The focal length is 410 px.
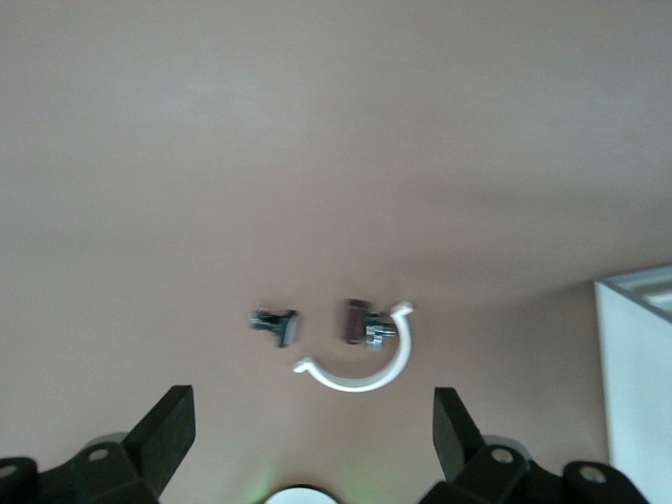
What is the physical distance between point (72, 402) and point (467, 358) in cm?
65.5

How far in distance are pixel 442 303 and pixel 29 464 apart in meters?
0.544

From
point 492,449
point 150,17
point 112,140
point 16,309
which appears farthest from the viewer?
point 16,309

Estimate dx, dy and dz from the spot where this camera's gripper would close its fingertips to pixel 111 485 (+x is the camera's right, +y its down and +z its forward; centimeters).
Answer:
(-4.2, -0.9, -7.1)

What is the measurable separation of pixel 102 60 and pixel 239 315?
0.397 meters

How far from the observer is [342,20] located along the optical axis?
50.8 cm

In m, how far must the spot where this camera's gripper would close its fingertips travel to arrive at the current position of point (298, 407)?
0.533

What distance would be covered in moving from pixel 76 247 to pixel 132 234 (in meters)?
0.094

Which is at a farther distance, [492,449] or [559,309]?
[559,309]

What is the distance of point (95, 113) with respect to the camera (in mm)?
555

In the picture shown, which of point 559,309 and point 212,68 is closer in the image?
point 212,68

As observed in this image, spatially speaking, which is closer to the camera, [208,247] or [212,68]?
[212,68]

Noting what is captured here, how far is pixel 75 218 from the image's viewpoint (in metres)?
0.596

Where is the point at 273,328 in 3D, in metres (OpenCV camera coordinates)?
(-0.098, 0.107, 0.608)

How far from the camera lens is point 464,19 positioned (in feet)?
1.639

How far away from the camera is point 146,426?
0.394ft

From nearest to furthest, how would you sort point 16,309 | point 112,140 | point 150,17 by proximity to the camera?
1. point 150,17
2. point 112,140
3. point 16,309

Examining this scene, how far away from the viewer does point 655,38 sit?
0.495 m

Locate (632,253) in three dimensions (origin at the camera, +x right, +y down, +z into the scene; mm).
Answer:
(411, -4, 566)

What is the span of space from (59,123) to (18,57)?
0.092m

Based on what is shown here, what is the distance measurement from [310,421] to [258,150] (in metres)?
0.435

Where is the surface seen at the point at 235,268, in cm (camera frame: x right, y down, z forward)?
(-15.3, 1.7, 60.4)

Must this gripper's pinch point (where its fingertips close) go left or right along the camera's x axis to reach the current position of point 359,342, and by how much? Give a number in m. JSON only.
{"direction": "right", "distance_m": 0.041}

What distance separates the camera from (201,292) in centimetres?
61.7

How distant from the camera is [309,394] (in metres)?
0.653

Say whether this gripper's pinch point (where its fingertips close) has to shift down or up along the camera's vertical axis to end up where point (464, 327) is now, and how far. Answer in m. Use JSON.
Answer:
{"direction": "down", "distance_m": 0.043}

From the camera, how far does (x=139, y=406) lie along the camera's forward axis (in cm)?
67.7
